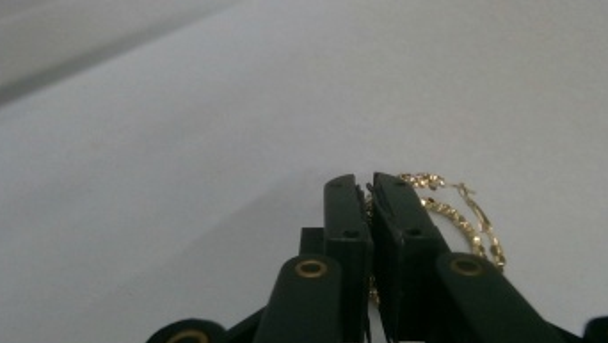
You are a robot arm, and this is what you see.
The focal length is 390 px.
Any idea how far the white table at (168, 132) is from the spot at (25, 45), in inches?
3 inches.
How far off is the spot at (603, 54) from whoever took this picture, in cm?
18 centimetres.
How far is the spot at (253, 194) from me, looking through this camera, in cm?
13 centimetres.
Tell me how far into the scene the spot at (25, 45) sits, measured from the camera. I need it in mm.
155 millimetres.
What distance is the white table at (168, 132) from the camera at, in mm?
139 millimetres.
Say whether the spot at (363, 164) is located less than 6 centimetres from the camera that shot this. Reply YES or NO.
NO.
